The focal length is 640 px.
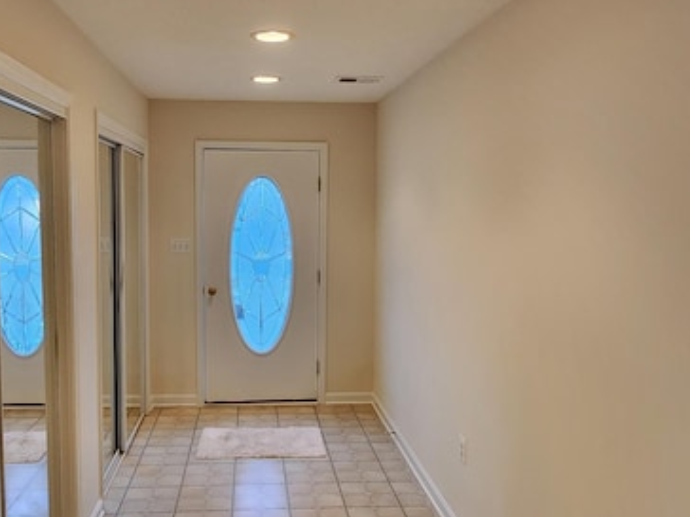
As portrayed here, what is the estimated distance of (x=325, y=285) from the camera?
4.76m

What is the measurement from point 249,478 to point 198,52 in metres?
2.26

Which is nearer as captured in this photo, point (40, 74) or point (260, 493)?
point (40, 74)

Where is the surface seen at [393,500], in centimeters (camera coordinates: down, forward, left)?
(123, 329, -24)

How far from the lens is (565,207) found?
1960 millimetres

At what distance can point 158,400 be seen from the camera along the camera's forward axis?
4.66m

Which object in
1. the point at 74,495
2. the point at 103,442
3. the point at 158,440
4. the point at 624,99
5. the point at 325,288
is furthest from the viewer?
the point at 325,288

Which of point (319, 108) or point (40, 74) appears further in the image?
point (319, 108)

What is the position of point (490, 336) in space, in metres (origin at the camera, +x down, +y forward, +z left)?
(0.30, 2.56, -0.56)

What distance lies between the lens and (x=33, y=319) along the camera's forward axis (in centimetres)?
219

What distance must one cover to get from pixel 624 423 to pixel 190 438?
9.94 feet

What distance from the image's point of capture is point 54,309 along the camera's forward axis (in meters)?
2.37

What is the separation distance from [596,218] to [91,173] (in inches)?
80.5

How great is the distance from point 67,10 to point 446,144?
1.75 meters

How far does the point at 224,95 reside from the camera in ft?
14.0

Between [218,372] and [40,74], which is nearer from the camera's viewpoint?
[40,74]

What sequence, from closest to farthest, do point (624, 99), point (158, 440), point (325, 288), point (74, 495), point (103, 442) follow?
point (624, 99), point (74, 495), point (103, 442), point (158, 440), point (325, 288)

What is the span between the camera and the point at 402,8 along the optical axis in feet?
7.96

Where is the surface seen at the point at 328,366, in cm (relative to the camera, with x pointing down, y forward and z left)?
(82, 485, 13)

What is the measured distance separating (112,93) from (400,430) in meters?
2.62

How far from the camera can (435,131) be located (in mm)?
3259

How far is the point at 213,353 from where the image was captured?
15.3 feet

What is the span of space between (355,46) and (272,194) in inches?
72.3
